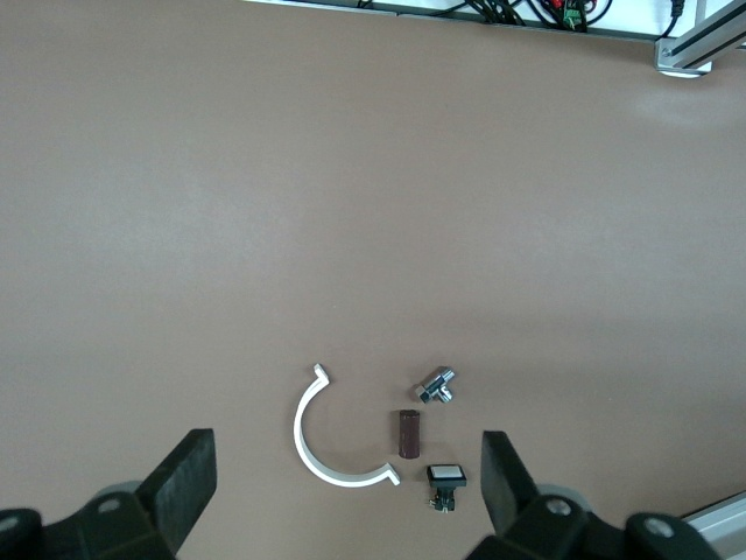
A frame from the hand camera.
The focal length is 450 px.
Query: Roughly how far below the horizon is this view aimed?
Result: 86°
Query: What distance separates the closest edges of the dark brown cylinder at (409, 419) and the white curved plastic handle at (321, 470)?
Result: 2 cm
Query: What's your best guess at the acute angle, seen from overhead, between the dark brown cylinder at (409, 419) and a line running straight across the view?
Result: 89°
